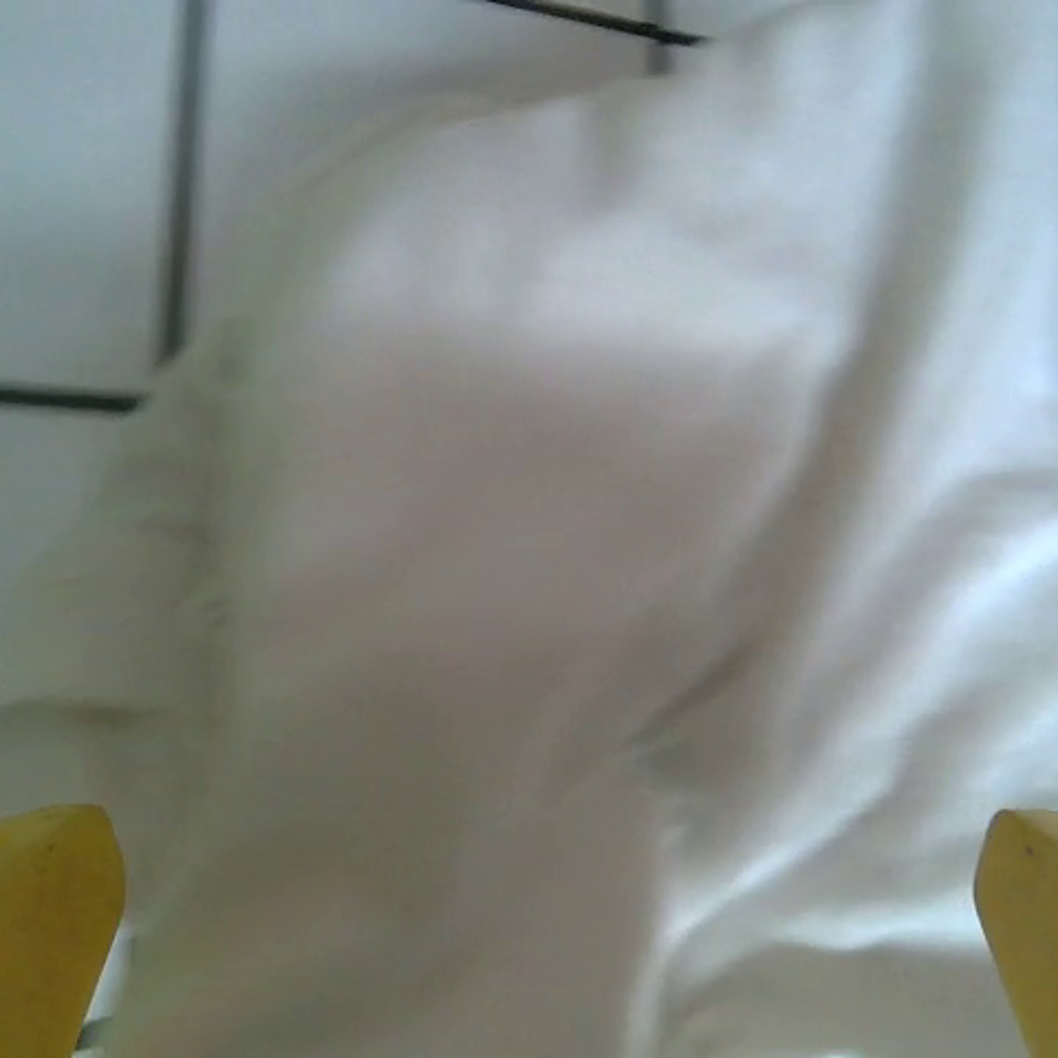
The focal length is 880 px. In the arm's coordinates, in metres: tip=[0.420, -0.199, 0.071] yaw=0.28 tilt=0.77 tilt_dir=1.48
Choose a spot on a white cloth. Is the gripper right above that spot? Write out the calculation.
White cloth: pixel (366, 677)
Spot straight below the gripper: (447, 819)
Offset right in the image ≈ -0.014 m
Offset up in the image ≈ 0.022 m
Image right, in the arm's axes = (cos(yaw), sin(yaw)) = (cos(0.28), sin(0.28)) = (0.961, 0.276)
Image up, in the arm's axes = (-sin(yaw), cos(yaw)) = (-0.276, 0.961)
Move = offset right × image right + offset up × image up = -0.014 × (0.961, 0.276) + 0.022 × (-0.276, 0.961) = (-0.020, 0.017) m
Target = tip + move = (0.420, -0.199) + (-0.020, 0.017) = (0.400, -0.182) m
Distance to move = √((-0.020)² + 0.017²) = 0.026 m
Lined up (within 0.02 m)? 0.026 ≥ 0.02, so no
